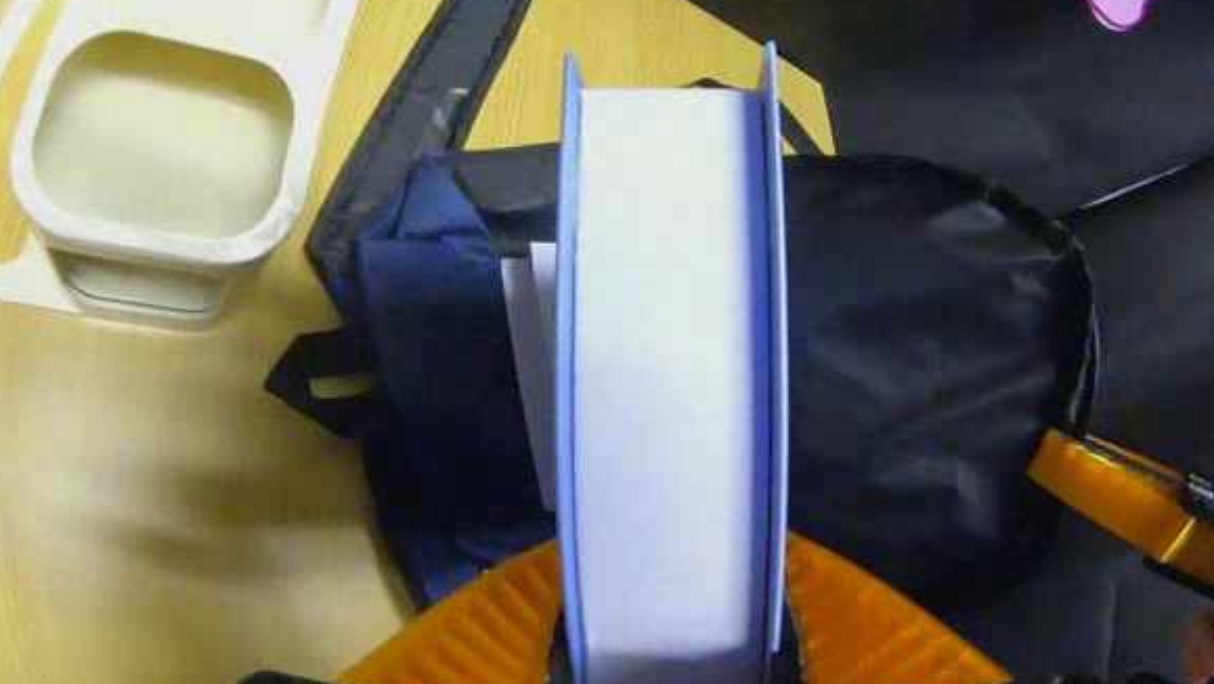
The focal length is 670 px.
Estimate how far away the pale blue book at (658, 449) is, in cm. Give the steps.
True size ≈ 3.8 cm
Edge pixels: (552, 452), (789, 446)
Apparent size = sqrt((789 - 552)^2 + (452 - 446)^2) = 237 px
Depth = focal length * true size / apparent size = 670 * 3.8 / 237 = 10.7 cm
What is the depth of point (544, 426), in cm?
37.4
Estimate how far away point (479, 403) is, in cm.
35.0
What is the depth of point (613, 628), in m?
0.099
